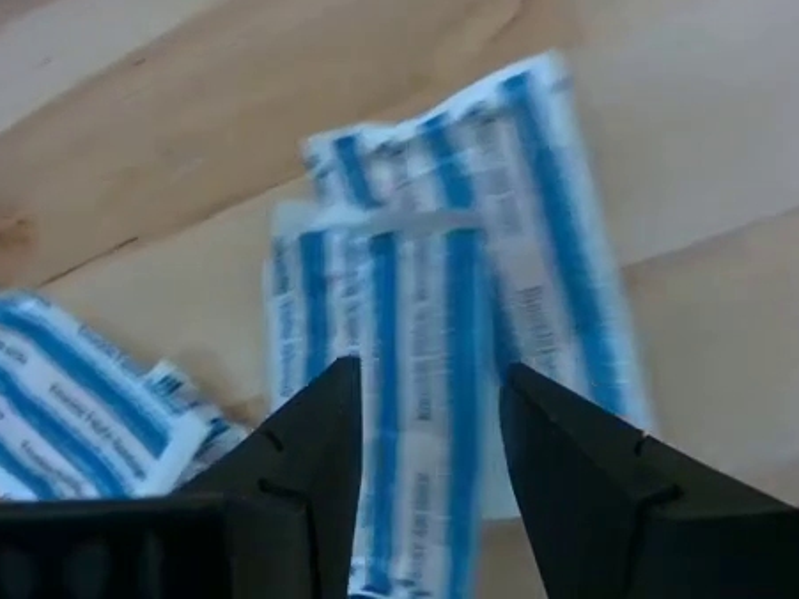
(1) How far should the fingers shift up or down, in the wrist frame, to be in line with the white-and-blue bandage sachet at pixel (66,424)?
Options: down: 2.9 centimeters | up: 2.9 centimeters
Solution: down: 2.9 centimeters
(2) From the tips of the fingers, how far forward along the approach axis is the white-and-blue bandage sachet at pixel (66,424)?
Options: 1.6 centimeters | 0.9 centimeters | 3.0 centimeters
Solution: 3.0 centimeters
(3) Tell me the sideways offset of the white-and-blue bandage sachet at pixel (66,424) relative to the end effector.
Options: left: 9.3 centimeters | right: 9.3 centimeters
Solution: left: 9.3 centimeters
